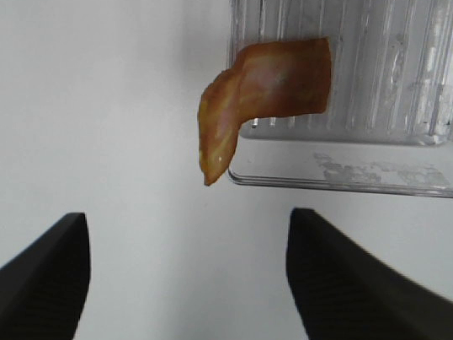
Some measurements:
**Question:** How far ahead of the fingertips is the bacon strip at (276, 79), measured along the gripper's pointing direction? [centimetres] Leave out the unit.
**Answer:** 12.6

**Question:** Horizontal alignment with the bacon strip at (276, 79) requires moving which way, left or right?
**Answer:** right

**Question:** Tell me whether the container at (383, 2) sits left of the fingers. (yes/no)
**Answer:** no

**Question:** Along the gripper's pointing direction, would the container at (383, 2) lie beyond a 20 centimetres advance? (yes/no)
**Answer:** no

